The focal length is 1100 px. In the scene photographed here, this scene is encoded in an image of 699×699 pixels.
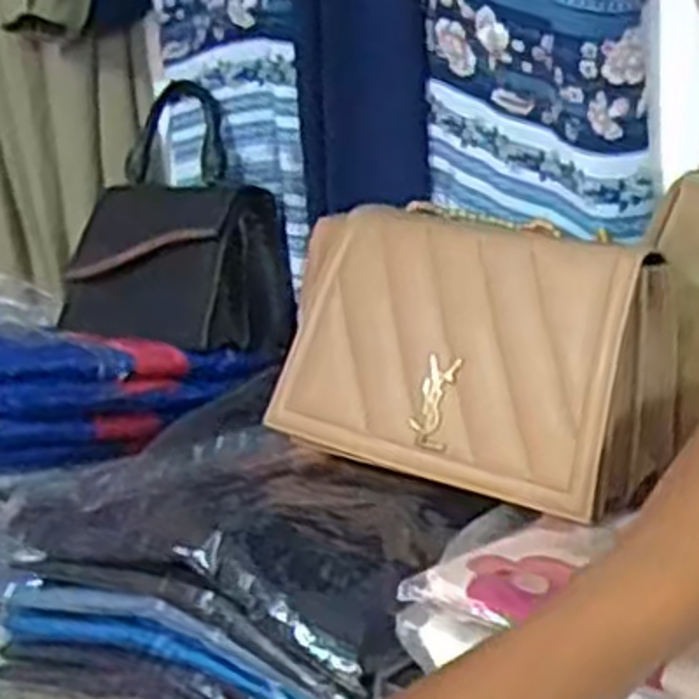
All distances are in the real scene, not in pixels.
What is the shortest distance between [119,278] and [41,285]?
224mm

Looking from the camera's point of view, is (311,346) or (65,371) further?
(65,371)

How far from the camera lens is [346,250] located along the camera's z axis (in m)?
0.65

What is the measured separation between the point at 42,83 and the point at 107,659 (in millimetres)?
618

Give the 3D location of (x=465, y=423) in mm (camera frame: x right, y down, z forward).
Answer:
(61, 39, 568)

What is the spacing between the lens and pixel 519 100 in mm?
729

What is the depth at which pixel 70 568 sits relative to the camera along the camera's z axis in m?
0.62

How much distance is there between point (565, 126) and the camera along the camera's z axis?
2.295ft

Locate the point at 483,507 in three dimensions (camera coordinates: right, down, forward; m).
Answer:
(0.071, 0.083, 0.574)

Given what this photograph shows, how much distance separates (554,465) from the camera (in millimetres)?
534

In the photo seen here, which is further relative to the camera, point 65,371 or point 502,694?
point 65,371

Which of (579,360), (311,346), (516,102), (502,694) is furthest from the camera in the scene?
(516,102)

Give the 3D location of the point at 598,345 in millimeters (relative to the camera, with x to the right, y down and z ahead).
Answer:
(123, -2, 533)

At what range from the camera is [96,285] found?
39.51 inches

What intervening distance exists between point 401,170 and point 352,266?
20.6 cm

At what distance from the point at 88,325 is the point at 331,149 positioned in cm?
30.1

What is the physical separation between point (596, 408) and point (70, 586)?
0.30 metres

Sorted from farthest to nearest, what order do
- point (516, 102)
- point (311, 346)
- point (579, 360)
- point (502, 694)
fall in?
point (516, 102) → point (311, 346) → point (579, 360) → point (502, 694)

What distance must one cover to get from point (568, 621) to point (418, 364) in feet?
0.87

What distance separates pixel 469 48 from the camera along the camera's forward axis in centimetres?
75.7

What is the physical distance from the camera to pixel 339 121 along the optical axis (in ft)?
2.73

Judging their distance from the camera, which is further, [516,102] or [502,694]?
[516,102]

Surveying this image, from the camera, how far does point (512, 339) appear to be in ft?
1.85
